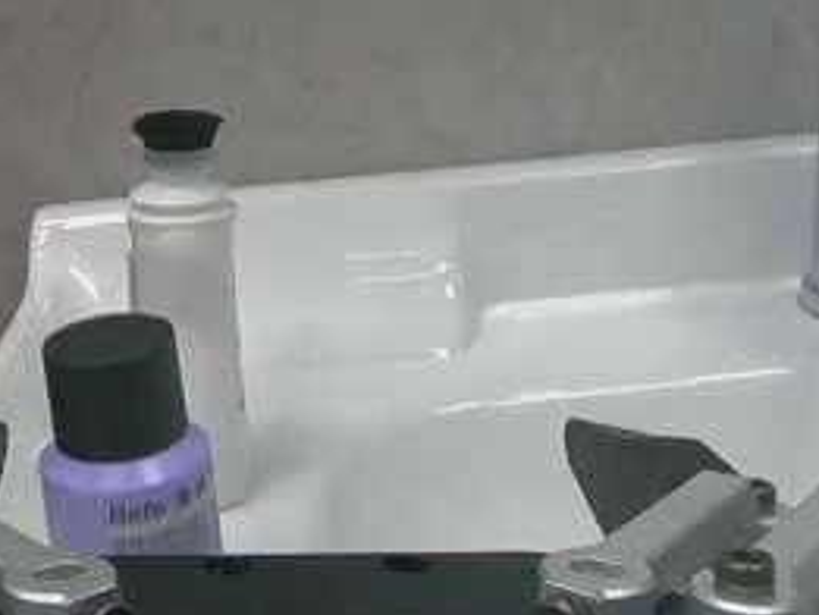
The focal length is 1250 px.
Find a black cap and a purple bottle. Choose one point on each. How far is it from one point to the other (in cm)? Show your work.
Black cap: at (111, 365), depth ≈ 29.6 cm
Purple bottle: at (127, 469), depth ≈ 29.9 cm
Gap across the image ≈ 2.6 cm
Depth gap = 29.9 - 29.6 = 0.3 cm
Distance = sqrt(gap across the image^2 + depth gap^2) = sqrt(2.6^2 + 0.3^2) = 2.6 cm
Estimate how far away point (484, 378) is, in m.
0.569
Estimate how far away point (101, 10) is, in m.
0.634
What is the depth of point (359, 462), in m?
0.522
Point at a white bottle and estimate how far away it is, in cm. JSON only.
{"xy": [180, 208], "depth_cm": 43.6}
